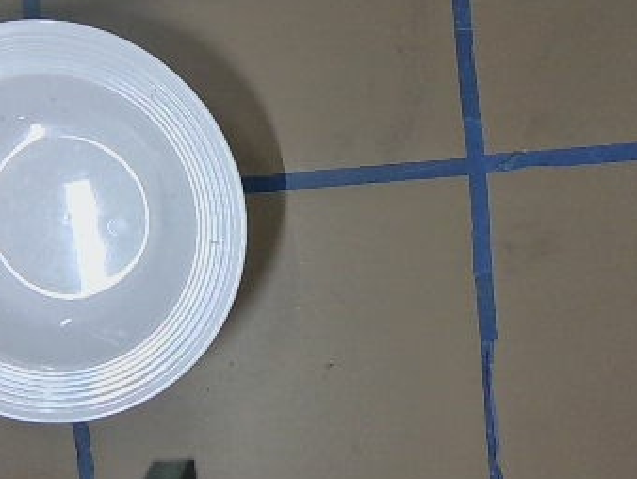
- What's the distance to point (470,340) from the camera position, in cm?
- 50.7 centimeters
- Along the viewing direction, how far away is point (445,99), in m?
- 0.484 meters
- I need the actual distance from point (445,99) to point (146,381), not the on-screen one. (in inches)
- 9.1 inches
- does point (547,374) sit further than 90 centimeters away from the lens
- No
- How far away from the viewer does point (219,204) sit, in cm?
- 48.1 centimeters
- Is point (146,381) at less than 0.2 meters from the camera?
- No
